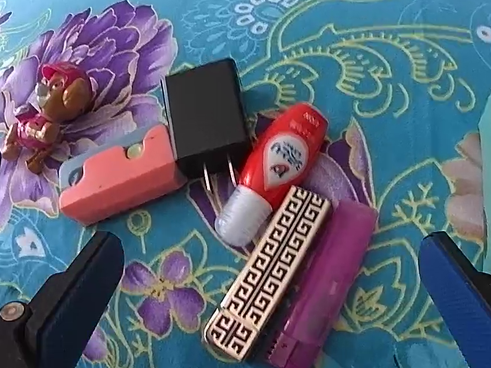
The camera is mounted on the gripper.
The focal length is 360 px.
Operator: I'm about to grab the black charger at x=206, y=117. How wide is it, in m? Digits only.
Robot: 0.039
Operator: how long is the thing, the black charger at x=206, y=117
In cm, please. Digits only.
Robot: 5.7
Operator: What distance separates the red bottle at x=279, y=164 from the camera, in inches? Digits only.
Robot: 6.4
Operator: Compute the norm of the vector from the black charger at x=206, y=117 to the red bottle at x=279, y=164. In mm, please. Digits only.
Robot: 42
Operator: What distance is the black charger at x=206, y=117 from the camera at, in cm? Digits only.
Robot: 17.2
